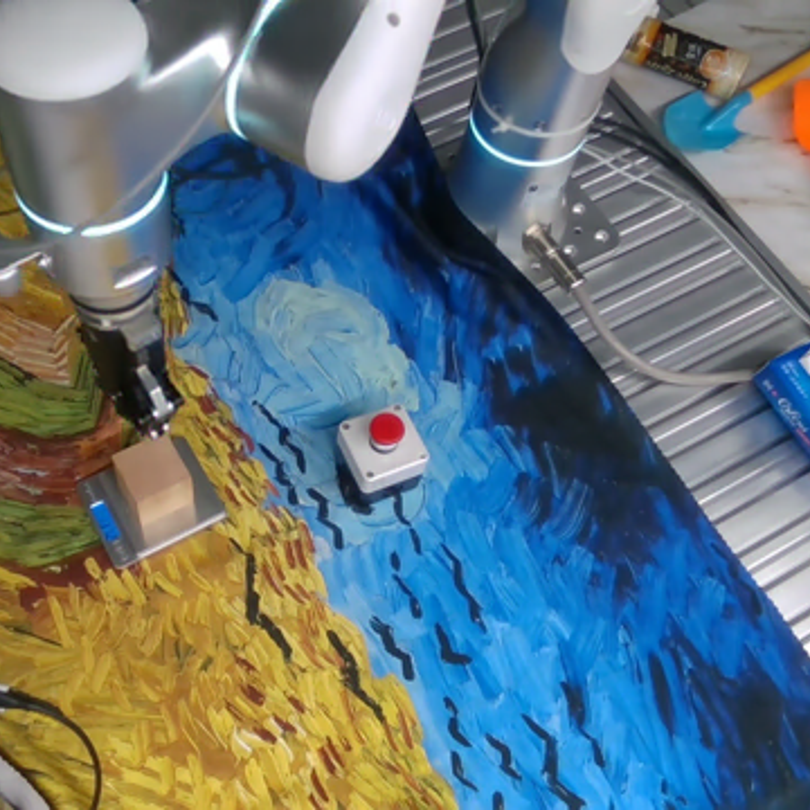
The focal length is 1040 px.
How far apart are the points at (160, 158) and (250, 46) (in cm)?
9.1
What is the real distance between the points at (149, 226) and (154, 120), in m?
0.086
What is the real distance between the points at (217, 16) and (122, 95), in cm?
7.9
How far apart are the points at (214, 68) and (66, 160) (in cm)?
10.5
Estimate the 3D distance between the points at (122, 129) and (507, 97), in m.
0.550
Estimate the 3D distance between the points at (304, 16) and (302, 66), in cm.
2.9
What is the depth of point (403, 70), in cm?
61.9
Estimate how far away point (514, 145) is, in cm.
106.3
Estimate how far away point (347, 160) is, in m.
0.629
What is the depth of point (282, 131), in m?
0.629
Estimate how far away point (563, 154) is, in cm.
107.3
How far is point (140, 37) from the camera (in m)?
0.573
